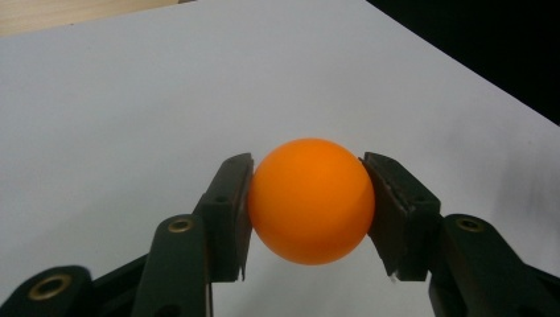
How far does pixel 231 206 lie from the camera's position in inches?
2.72

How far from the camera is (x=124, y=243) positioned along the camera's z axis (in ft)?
0.543

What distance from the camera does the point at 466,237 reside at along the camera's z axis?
60 millimetres

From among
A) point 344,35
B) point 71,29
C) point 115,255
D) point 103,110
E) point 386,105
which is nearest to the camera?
point 115,255

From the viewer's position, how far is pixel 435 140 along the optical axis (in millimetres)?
299

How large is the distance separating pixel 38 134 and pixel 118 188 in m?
0.067

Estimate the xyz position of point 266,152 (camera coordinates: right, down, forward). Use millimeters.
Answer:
(-11, -5, 232)

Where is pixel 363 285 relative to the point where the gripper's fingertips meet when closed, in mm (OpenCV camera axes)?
(46, 77, 75)

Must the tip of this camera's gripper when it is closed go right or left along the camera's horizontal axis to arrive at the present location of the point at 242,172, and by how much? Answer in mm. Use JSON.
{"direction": "left", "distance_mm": 21}

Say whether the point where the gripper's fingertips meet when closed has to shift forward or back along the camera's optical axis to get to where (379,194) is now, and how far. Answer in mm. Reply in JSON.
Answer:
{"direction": "back", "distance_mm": 34}

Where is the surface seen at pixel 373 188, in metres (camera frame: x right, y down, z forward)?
(0.027, 0.009, 0.083)

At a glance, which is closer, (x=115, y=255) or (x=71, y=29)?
(x=115, y=255)

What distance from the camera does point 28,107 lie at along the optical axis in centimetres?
19.8

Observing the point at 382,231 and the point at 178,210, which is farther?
the point at 178,210

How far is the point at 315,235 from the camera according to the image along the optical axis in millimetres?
70

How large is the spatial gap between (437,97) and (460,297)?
34.4 cm

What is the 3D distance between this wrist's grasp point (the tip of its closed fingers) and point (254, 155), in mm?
118

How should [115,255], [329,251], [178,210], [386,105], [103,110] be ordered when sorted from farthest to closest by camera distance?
[386,105] → [103,110] → [178,210] → [115,255] → [329,251]

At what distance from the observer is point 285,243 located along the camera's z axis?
0.074 metres

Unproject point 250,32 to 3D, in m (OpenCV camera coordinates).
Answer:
(-0.034, -0.143, 0.323)

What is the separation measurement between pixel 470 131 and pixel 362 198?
1.063ft

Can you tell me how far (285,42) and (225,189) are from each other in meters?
0.291

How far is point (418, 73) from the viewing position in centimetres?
37.1

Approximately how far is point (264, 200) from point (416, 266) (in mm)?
41

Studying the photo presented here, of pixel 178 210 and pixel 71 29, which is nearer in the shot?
pixel 178 210

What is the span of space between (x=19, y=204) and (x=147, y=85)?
0.122m

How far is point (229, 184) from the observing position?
0.079 metres
